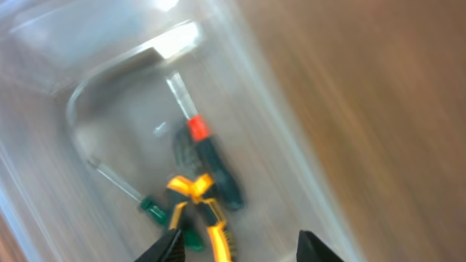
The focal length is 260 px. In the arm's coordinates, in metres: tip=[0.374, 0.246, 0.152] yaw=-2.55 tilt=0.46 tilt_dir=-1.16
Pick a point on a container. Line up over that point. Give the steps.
Container: at (80, 105)
Going straight down, the gripper lands at: (227, 186)
Gap right in the image ≈ -0.146 m
Gap up in the image ≈ 0.077 m
Image right, in the arm's axes = (cos(yaw), sin(yaw)) = (cos(-2.55), sin(-2.55)) = (-0.830, -0.558)
Image up, in the arm's axes = (-sin(yaw), cos(yaw)) = (0.558, -0.830)
Move = gap right × image right + gap up × image up = -0.146 × (-0.830, -0.558) + 0.077 × (0.558, -0.830) = (0.164, 0.018) m
Target = tip + move = (0.374, 0.246) + (0.164, 0.018) = (0.538, 0.264) m
Distance to move = √(0.164² + 0.018²) = 0.165 m
Lined up already (within 0.02 m)? 0.165 ≥ 0.02, so no
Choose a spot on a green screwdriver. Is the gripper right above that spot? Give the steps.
Green screwdriver: at (193, 243)
Going straight down, the gripper lands at: (227, 186)
Gap right in the image ≈ -0.032 m
Gap up in the image ≈ -0.056 m
Image right, in the arm's axes = (cos(yaw), sin(yaw)) = (cos(-2.55), sin(-2.55)) = (-0.830, -0.558)
Image up, in the arm's axes = (-sin(yaw), cos(yaw)) = (0.558, -0.830)
Move = gap right × image right + gap up × image up = -0.032 × (-0.830, -0.558) + (-0.056) × (0.558, -0.830) = (-0.005, 0.064) m
Target = tip + move = (0.374, 0.246) + (-0.005, 0.064) = (0.369, 0.310) m
Distance to move = √((-0.005)² + 0.064²) = 0.064 m
Lined up (within 0.02 m)? 0.064 ≥ 0.02, so no
